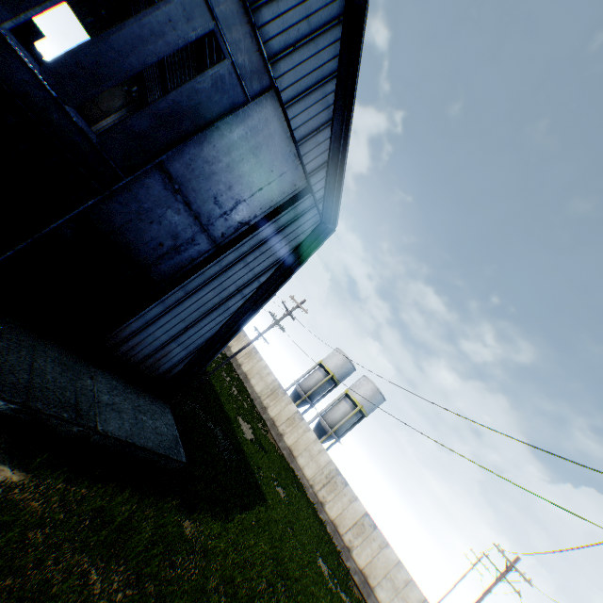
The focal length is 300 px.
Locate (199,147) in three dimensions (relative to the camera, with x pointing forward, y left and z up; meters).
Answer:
(9.44, 3.20, 4.82)

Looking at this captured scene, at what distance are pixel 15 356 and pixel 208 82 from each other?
30.0 feet

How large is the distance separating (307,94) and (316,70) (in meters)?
0.74

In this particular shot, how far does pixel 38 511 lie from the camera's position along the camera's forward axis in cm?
620

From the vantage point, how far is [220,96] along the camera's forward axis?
889 cm

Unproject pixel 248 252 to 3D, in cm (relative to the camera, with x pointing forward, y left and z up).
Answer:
(1242, 219, 200)

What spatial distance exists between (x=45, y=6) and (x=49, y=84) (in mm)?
1425

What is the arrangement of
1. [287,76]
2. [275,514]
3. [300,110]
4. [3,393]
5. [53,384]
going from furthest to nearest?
[275,514]
[300,110]
[287,76]
[53,384]
[3,393]

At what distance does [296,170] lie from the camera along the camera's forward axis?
1160 cm

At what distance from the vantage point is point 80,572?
257 inches

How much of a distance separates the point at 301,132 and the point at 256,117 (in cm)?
184

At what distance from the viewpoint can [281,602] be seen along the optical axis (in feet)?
39.1

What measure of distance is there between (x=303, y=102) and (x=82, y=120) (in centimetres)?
669

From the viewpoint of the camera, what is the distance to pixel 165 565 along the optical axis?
337 inches

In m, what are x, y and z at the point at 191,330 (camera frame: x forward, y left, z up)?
(12.94, 4.71, -1.23)

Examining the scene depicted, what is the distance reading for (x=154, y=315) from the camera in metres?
11.6

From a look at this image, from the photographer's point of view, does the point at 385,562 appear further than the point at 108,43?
Yes

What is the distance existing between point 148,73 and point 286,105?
3872 cm

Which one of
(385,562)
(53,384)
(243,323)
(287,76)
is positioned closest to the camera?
(53,384)

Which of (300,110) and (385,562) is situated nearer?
(300,110)

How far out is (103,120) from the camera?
141 ft

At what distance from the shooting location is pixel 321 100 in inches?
422

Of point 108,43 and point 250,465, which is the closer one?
point 108,43
